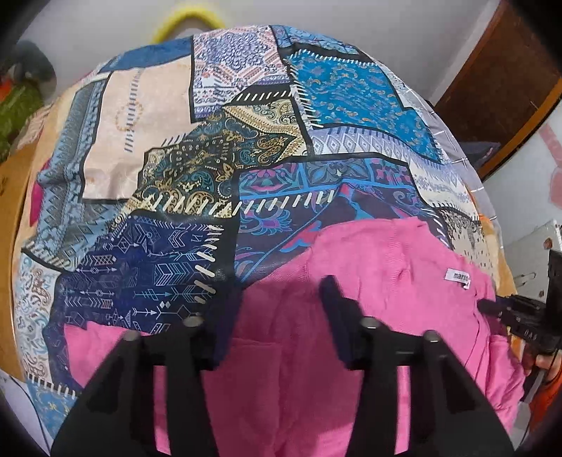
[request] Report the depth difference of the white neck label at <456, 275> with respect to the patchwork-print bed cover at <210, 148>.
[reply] -77 mm
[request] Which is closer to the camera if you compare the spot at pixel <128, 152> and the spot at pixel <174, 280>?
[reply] The spot at pixel <174, 280>
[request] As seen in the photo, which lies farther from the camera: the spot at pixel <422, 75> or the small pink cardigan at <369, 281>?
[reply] The spot at pixel <422, 75>
